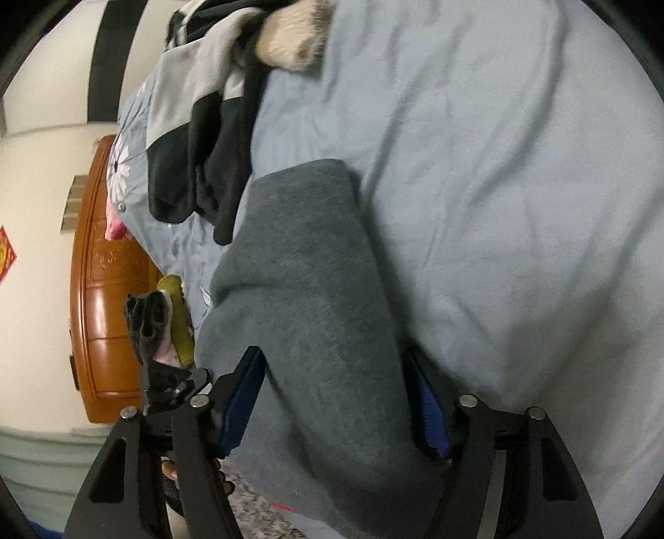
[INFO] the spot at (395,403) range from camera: 8.9 cm
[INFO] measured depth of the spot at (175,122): 24.4 cm
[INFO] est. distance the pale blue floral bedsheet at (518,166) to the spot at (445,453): 10.6 cm
